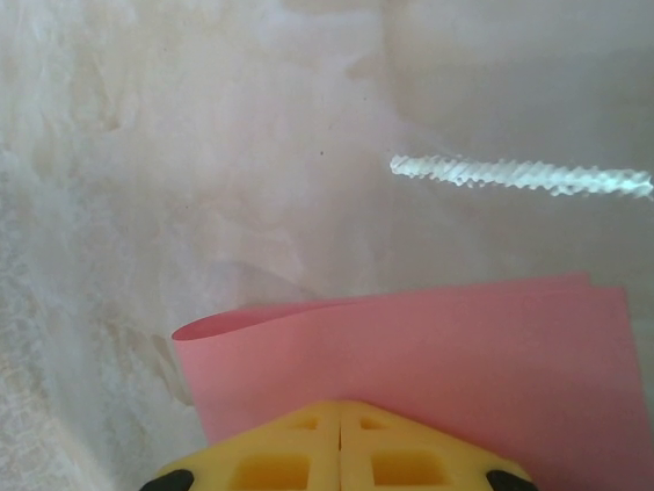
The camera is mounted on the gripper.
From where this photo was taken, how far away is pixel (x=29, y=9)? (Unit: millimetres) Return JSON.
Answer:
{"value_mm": 165}
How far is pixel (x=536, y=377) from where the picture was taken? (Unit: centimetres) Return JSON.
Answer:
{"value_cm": 6.6}
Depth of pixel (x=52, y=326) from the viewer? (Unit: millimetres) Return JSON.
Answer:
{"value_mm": 218}
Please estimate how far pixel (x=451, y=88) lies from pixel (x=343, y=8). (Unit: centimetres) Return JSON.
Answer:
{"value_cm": 2.5}
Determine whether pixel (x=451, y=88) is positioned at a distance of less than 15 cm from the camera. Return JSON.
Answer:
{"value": true}
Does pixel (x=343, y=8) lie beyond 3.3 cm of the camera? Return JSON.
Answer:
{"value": true}
